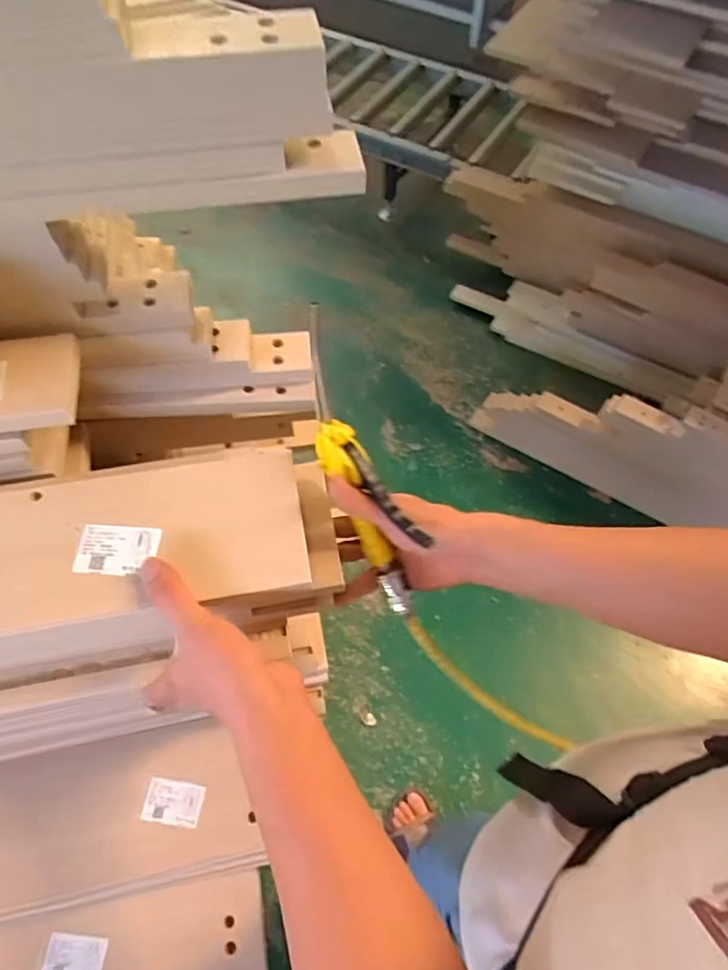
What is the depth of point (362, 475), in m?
0.45
